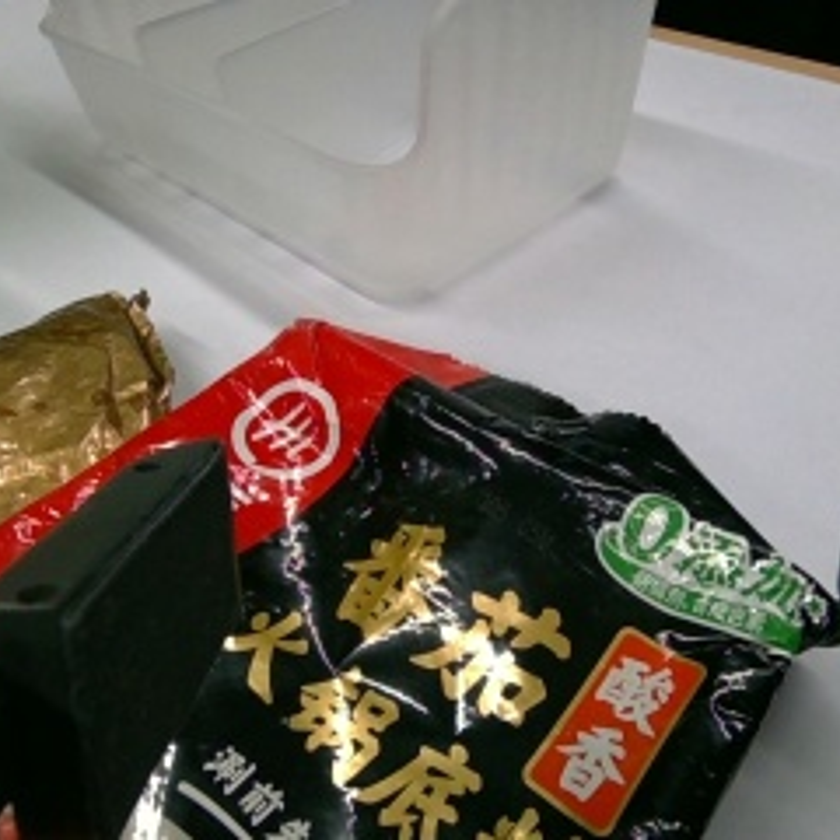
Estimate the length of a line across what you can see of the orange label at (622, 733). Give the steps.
Physical size ~ 1.5 cm
Edges: (572, 703), (656, 754)
Size in the image = sqrt((656 - 572)**2 + (754 - 703)**2) = 98 px
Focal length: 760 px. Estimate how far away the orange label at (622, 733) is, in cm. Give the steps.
Distance from the camera = focal length * physical size / size in the image = 760 * 1.5 / 98 = 11.6 cm
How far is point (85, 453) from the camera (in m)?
0.177
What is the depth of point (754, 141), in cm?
32.7
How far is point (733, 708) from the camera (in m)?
0.123
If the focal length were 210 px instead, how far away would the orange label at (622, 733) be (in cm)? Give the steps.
Distance from the camera = focal length * physical size / size in the image = 210 * 1.5 / 98 = 3.2 cm
